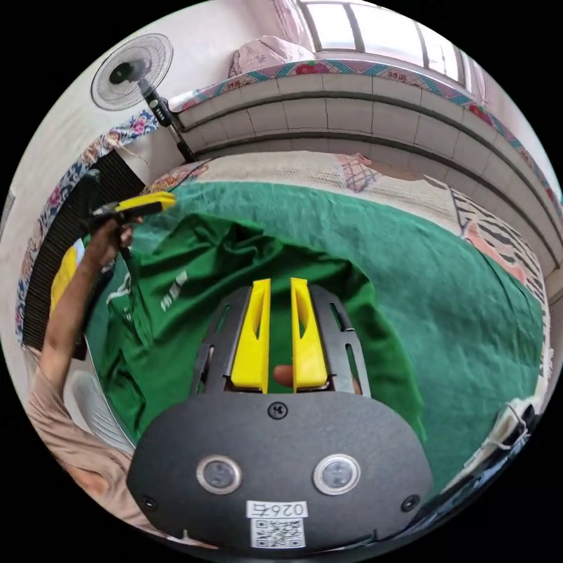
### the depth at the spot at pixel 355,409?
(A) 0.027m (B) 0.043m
B

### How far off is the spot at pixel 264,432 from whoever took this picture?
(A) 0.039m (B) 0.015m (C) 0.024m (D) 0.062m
A

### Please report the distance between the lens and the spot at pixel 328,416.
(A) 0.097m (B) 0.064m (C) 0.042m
C

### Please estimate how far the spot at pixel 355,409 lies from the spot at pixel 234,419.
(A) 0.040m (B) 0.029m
A

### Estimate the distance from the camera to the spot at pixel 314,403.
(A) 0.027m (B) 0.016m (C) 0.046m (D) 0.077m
C

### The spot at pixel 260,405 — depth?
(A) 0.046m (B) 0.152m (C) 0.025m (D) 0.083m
A

